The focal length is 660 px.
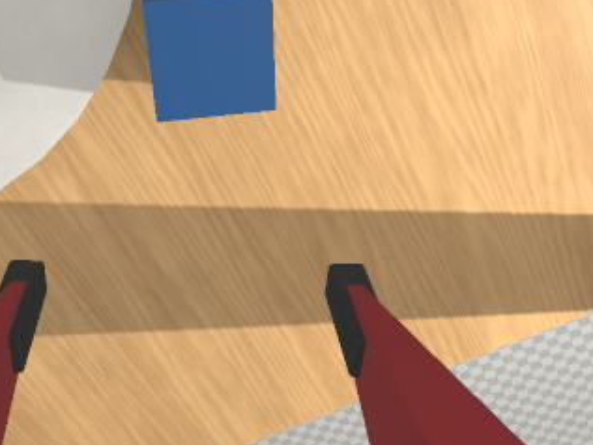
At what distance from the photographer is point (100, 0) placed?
23.1 centimetres

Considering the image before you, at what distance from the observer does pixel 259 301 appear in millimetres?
332

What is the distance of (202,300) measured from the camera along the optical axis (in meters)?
0.326

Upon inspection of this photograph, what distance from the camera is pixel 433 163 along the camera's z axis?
30.9 cm

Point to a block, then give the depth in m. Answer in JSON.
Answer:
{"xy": [210, 43], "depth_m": 0.220}

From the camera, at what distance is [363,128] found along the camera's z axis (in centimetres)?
29.4
